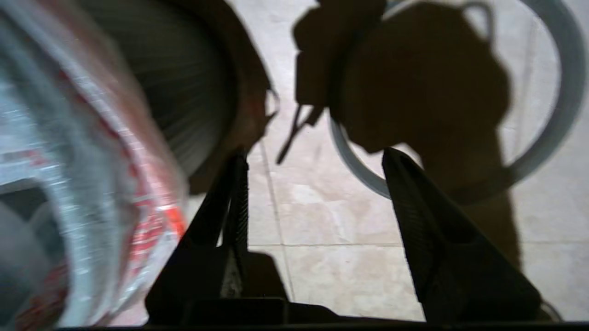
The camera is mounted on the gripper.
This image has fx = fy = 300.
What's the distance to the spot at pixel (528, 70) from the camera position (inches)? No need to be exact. Roughly 12 in from the viewpoint.
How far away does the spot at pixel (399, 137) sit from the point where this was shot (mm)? Its depth is about 358 mm.
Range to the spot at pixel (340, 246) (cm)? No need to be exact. It's 44 cm away.
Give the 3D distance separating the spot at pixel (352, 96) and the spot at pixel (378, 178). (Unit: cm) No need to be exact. That's roughly 11 cm.
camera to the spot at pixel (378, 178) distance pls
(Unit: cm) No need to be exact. 38 cm.
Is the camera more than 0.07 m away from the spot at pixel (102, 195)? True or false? true
